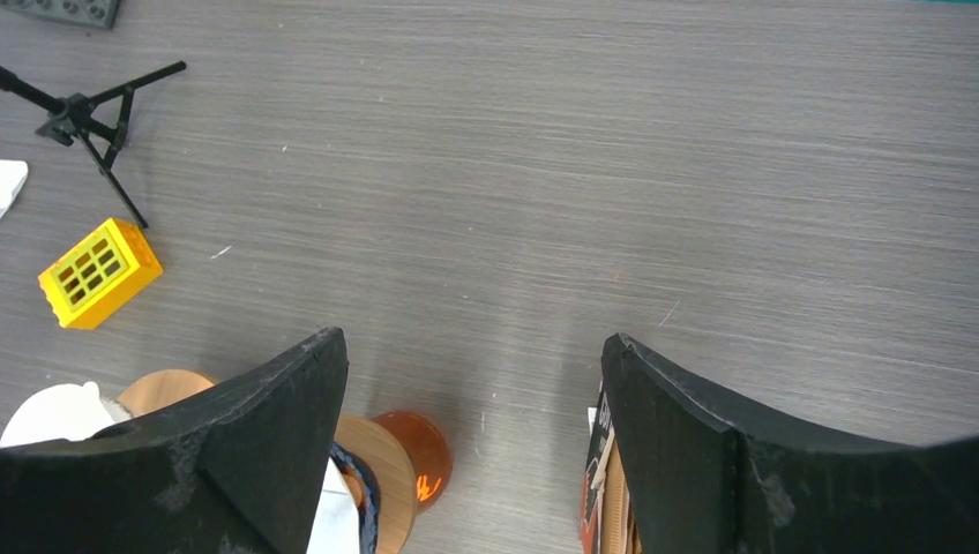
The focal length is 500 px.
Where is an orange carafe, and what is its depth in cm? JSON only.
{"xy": [409, 426], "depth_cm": 42.8}
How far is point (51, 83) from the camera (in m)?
0.572
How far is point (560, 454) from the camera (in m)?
0.422
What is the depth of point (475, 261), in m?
0.462
